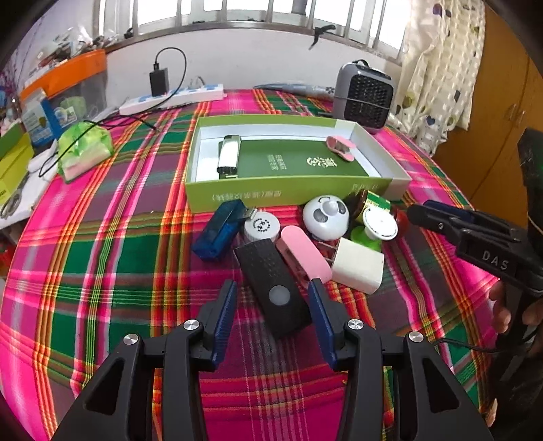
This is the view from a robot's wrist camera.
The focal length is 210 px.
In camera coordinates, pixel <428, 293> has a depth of 14.7 cm.
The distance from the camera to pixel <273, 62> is 51.0 cm.
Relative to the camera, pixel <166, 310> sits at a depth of 12.4 cm.
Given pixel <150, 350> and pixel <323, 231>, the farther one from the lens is pixel <323, 231>.
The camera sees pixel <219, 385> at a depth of 9.8 cm.
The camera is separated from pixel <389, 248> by 17.6 cm.
